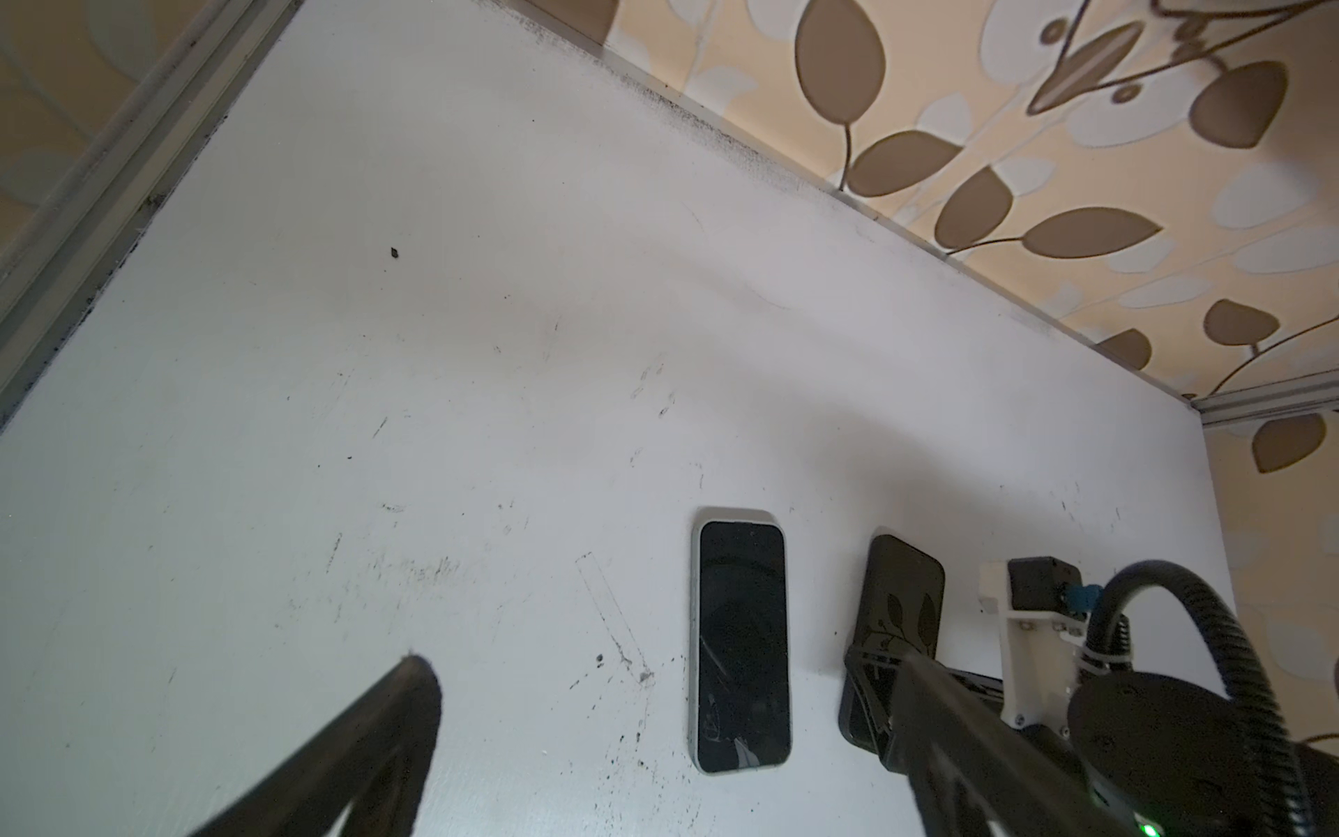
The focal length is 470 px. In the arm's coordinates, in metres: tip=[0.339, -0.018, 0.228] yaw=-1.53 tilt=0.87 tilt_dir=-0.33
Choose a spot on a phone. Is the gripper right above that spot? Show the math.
Phone: pixel (741, 646)
Where the gripper would land: (523, 622)
Offset right in the picture ≈ 0.145 m
Offset up in the picture ≈ -0.018 m
Picture right, in the arm's axes = (cos(yaw), sin(yaw)) = (cos(-1.53), sin(-1.53)) = (0.041, -0.999)
Picture up, in the arm's axes = (-sin(yaw), cos(yaw)) = (0.999, 0.041)
Move = offset right × picture right + offset up × picture up = 0.145 × (0.041, -0.999) + (-0.018) × (0.999, 0.041) = (-0.012, -0.146) m
Goal = tip + move = (0.339, -0.018) + (-0.012, -0.146) = (0.327, -0.164) m
Length of the move = √((-0.012)² + (-0.146)²) = 0.146 m
Lined up (within 0.02 m)? 0.146 ≥ 0.02, so no
